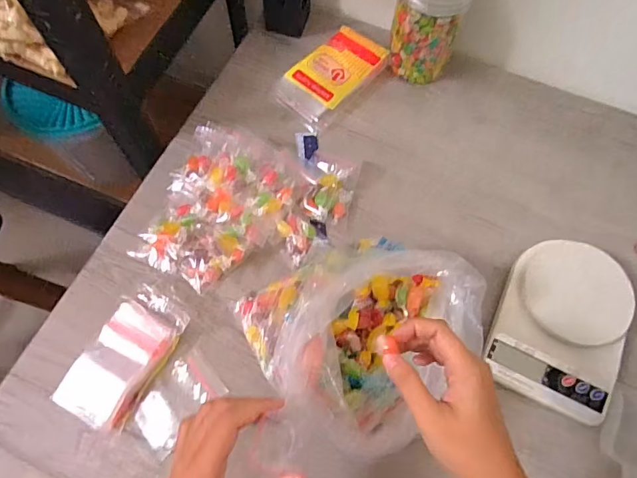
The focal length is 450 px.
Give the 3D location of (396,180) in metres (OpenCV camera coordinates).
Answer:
(0.100, -0.076, 0.576)

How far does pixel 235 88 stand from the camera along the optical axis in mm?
622

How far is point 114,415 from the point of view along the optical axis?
1.434ft

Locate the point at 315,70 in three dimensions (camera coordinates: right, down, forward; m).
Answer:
(-0.005, -0.230, 0.613)

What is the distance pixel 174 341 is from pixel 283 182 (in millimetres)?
213

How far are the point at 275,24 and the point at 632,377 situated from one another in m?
0.629

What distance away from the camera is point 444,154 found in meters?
0.597

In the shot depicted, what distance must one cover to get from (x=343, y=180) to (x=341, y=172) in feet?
0.036

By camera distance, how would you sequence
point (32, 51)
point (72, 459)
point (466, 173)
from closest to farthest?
point (72, 459) → point (32, 51) → point (466, 173)

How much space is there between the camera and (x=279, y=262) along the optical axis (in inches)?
20.32

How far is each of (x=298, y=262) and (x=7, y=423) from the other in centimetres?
34.1

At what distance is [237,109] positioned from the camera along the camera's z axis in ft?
2.008

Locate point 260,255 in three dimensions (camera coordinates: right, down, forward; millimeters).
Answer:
(-66, 19, 510)

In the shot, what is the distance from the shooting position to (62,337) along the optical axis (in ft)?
1.582

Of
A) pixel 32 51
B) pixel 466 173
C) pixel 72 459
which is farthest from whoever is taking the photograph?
pixel 466 173

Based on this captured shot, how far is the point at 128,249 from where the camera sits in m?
0.521

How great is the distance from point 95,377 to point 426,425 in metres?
0.329

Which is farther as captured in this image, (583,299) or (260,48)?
(260,48)

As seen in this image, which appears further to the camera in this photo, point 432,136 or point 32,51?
point 432,136

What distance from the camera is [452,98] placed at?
62.2 centimetres

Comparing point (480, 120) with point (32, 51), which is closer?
point (32, 51)

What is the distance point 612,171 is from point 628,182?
0.075ft

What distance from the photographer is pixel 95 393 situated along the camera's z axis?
439mm
